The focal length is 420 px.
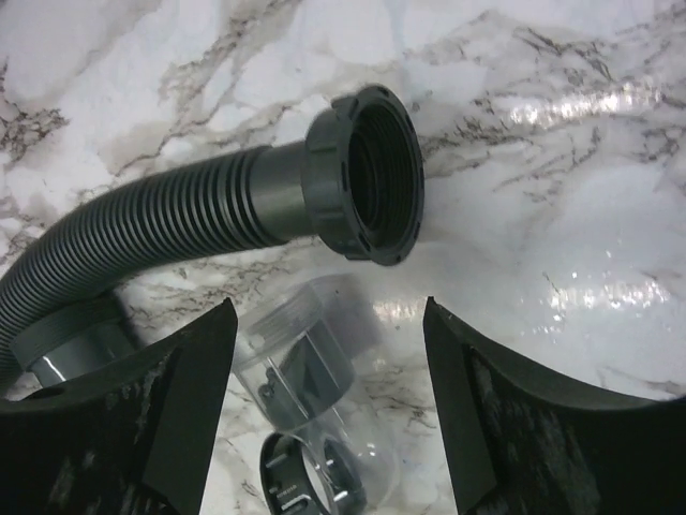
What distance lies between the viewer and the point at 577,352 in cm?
19.0

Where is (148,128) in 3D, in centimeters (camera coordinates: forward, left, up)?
(23.9, 11.3, 7.5)

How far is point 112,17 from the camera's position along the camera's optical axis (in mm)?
229

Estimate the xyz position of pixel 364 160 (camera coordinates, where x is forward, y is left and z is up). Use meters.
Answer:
(0.170, -0.008, 0.040)

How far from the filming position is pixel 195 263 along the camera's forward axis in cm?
25.0

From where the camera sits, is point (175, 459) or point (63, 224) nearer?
point (175, 459)

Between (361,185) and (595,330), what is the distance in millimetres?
122

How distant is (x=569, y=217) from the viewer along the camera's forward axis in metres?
0.178

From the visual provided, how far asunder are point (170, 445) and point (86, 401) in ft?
0.105

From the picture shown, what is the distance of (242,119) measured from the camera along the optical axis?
218 mm

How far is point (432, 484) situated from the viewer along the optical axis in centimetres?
23.2

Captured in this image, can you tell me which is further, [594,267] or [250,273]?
[250,273]

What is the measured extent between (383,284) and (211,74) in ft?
0.461

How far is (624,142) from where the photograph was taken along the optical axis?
16.5cm

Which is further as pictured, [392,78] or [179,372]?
[392,78]

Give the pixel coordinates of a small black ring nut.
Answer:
(306, 483)

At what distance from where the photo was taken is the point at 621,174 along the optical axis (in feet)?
0.552

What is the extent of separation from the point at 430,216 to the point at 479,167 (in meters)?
0.031
